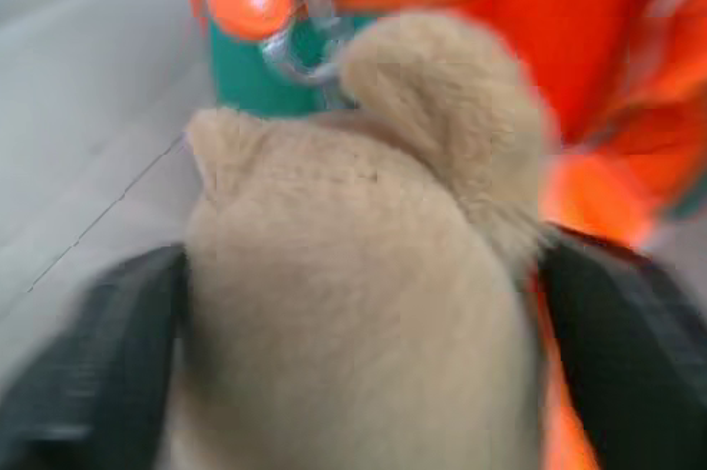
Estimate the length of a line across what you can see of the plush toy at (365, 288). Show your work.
Real size: about 5.3 cm
Endpoints: (190, 284), (527, 292)
Apparent size = sqrt((527 - 190)^2 + (292 - 284)^2) = 337 px
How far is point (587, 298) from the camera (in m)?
0.080
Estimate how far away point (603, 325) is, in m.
0.076
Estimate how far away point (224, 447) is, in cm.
8.7
